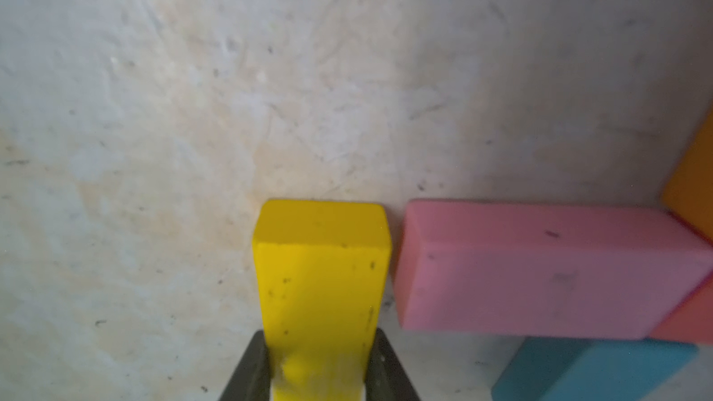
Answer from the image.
Determine the vertical component, in the gripper camera image, of the yellow block at pixel (322, 273)'s offset from the gripper's pointing line.
up: 0.038 m
Work out how the tool tip must move in its own frame to touch the pink block at pixel (538, 268).
right: 0.045 m / up: 0.041 m / back: 0.016 m
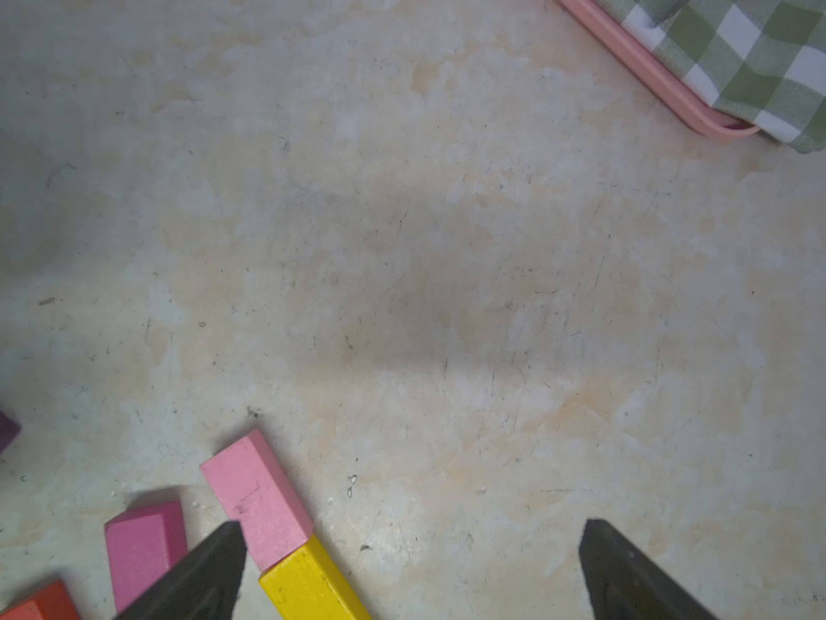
Determine the vertical component, in the gripper camera image, of the yellow block at pixel (310, 587)'s offset from the gripper's pointing line.
down: 0.100 m
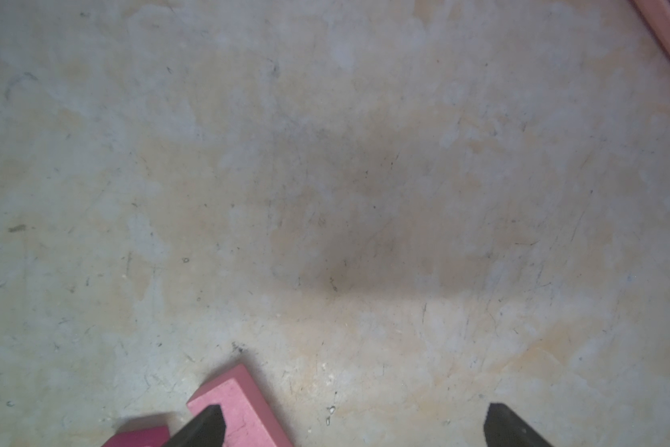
Determine the vertical component, in the gripper camera image, of the pink block at pixel (252, 433)'s offset from the gripper's pointing line.
down: 0.054 m
